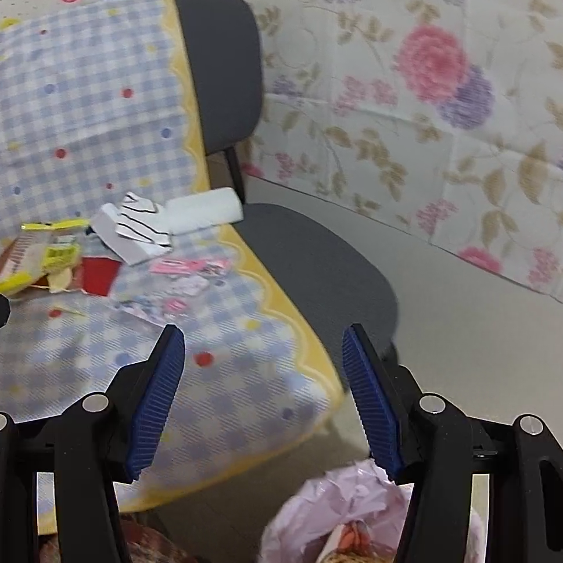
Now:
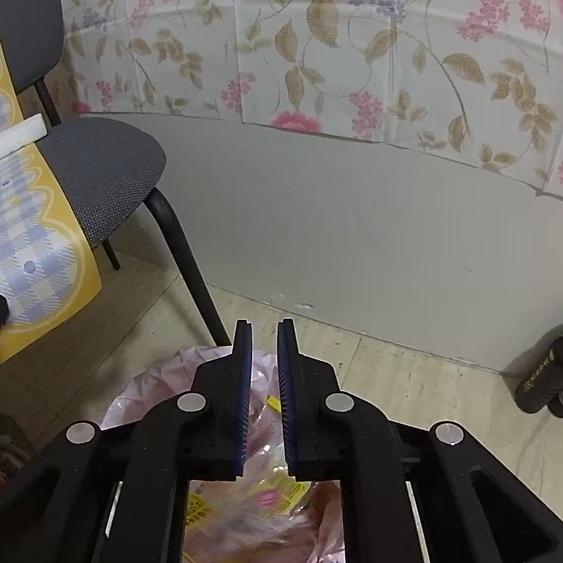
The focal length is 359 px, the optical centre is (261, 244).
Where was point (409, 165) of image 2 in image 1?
[562, 317]
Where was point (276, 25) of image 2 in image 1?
[489, 167]
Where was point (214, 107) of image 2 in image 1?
[406, 221]
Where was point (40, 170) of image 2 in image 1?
[265, 283]
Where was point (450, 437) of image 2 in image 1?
on the gripper
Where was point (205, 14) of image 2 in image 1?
[422, 131]
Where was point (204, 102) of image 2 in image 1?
[397, 214]
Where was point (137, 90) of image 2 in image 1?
[325, 177]
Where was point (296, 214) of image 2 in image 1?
[451, 333]
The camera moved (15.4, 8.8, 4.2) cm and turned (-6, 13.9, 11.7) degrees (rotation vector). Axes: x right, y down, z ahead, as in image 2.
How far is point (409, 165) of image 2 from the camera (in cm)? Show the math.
Match in image 1: (562, 317)
Lens distortion: too large to triangulate
Depth ≈ 44.9 cm
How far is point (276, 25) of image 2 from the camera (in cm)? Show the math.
Match in image 1: (489, 167)
Lens distortion: too large to triangulate
Depth ≈ 41.0 cm
